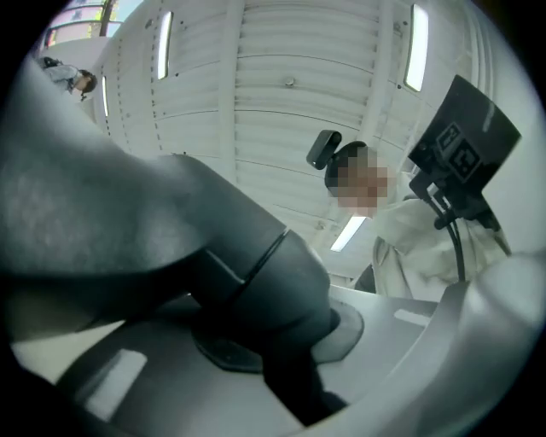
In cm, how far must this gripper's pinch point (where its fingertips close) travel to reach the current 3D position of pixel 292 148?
172.7

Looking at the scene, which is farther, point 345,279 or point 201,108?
point 345,279

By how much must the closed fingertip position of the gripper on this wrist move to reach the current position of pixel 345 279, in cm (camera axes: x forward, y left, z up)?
(266.7, -183.4, -151.3)

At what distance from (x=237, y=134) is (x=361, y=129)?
1.57 m

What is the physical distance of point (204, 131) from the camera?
1632 mm

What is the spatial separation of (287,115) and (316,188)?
1.03 m

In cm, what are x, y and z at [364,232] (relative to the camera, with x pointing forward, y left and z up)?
(195.3, -160.9, -27.4)

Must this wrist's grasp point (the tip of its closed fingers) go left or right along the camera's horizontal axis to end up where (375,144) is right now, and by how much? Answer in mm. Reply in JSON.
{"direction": "right", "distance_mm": 1232}

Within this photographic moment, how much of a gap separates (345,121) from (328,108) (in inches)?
9.48

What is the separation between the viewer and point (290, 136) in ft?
4.76

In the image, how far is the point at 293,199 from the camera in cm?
201.0

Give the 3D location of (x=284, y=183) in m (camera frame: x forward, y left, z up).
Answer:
(1.880, -0.186, 0.504)

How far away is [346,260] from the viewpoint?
2.49m

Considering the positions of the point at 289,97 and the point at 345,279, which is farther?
the point at 345,279

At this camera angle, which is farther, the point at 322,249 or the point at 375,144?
the point at 322,249

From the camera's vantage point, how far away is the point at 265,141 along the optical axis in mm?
1568

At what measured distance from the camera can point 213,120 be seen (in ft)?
4.93

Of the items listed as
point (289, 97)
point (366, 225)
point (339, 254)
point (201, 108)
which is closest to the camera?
point (289, 97)

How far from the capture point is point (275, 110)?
1.29 meters

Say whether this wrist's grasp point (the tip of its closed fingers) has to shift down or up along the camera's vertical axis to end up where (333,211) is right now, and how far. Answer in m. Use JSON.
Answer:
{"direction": "up", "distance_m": 0.136}

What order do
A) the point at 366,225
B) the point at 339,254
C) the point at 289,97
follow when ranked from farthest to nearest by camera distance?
the point at 339,254 → the point at 366,225 → the point at 289,97

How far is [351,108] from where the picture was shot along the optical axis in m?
1.04

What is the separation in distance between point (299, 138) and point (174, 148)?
7.493 ft

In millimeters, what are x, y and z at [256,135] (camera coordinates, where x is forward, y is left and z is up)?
(1543, 208, 1086)

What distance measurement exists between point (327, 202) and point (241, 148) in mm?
1495

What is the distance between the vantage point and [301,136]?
1.42 m

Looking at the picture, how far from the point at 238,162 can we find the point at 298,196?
1.06 metres
